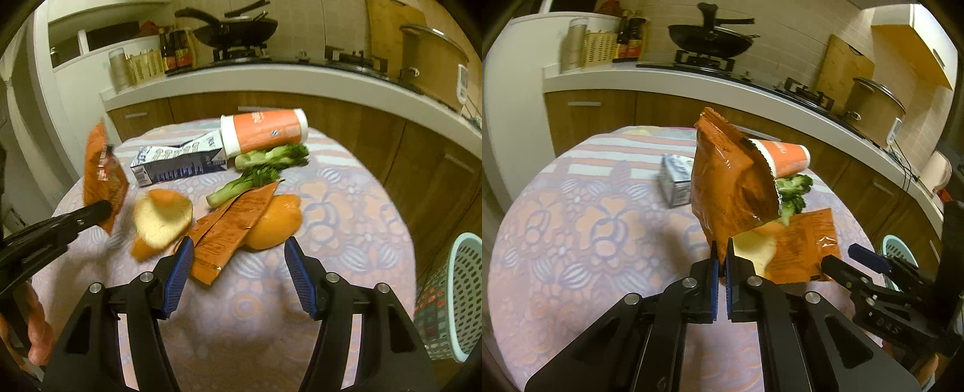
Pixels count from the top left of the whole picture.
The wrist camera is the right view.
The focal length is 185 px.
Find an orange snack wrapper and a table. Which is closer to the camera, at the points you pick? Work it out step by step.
Orange snack wrapper: at (732, 184), depth ≈ 10.1 cm
Table: at (572, 241), depth ≈ 13.6 cm
Compare the depths: 10.1 < 13.6
Answer: orange snack wrapper
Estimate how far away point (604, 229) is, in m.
0.159
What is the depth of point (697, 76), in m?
0.333
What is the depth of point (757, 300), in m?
0.070
